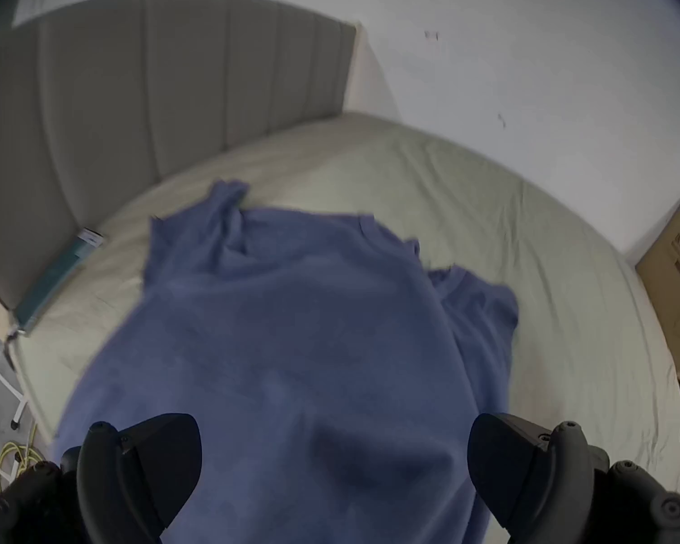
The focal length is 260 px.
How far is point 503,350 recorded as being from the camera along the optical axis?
0.205 metres

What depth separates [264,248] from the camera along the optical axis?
251 millimetres

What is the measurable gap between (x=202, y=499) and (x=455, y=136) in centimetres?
110.8

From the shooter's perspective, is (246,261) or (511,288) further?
(511,288)

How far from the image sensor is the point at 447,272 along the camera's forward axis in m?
0.267

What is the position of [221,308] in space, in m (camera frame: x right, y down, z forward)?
(-0.095, 0.028, 0.191)

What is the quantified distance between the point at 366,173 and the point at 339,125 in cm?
33.8

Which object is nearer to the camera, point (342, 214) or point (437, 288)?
point (437, 288)

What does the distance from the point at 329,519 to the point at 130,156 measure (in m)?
0.462

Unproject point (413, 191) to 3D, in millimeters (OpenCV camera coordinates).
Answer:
(123, -137, 411)

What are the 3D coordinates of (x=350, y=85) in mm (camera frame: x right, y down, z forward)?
(44, -742, 852)

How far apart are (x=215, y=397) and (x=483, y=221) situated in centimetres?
44.3

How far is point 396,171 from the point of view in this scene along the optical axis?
0.459 m

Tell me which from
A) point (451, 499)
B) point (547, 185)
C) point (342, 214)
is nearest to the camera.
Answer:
point (451, 499)

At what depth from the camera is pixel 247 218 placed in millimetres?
281

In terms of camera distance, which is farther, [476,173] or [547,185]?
[547,185]

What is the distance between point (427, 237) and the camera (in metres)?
0.321

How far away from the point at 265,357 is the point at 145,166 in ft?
1.171

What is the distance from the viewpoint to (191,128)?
35.0 cm

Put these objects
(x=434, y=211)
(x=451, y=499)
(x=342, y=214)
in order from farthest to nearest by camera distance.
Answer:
(x=434, y=211) > (x=342, y=214) > (x=451, y=499)

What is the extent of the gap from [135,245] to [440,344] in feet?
1.086

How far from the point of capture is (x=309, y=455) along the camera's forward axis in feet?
0.413

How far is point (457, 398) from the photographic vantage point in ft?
0.524
